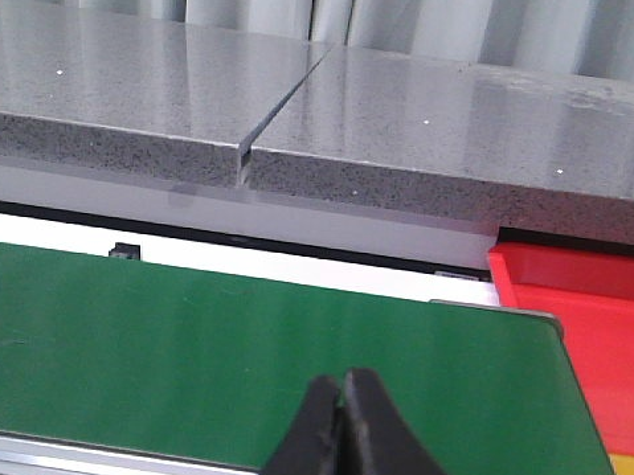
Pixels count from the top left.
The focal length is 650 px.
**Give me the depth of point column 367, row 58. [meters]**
0.99 m

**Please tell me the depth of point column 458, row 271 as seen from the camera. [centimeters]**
57 cm

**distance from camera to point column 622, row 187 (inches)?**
21 in

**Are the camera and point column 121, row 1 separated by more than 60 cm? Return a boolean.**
true

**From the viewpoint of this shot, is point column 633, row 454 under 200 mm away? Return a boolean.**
false

